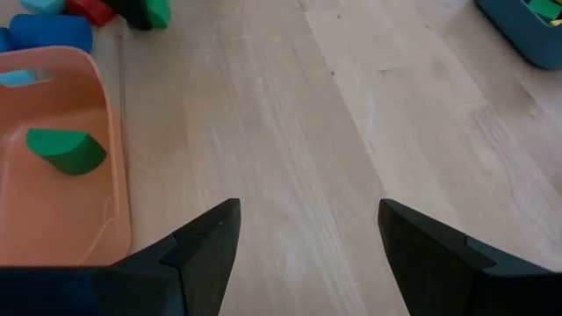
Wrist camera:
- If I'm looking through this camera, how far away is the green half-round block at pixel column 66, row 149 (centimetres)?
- About 18.6 centimetres.
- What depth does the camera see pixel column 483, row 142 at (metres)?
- About 0.250 metres.
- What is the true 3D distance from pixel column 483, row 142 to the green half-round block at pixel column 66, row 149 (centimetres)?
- About 32.5 centimetres.
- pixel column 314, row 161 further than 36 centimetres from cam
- Nope.
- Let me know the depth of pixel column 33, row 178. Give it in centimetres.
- About 20.5 centimetres.
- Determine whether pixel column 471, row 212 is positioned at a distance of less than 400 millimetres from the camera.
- Yep.
